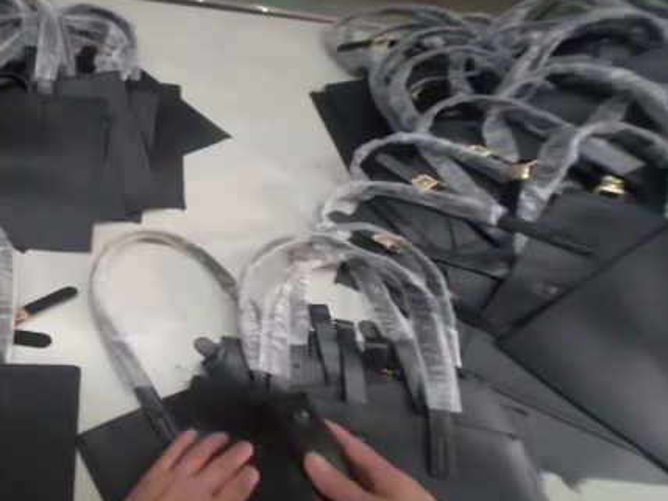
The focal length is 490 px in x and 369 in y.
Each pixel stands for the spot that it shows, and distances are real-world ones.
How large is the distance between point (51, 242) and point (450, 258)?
0.49m

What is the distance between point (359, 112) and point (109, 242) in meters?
0.54

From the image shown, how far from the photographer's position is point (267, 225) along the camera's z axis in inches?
26.25

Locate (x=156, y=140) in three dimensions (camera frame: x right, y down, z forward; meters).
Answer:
(-0.232, -0.204, 0.650)

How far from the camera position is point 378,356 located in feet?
1.98

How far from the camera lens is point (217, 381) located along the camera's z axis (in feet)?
1.71

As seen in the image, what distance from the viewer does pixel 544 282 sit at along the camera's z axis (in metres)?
0.73

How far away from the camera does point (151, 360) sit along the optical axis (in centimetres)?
51.1

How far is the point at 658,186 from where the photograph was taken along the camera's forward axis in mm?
769

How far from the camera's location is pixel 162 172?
2.075 feet

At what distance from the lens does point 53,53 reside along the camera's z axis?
54.6 cm

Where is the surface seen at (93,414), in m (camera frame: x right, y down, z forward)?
(-0.223, 0.218, 0.460)

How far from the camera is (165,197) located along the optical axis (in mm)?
624

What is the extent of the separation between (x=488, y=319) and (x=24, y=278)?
20.95 inches

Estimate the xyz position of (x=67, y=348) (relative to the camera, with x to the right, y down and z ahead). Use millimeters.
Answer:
(-264, 144, 476)
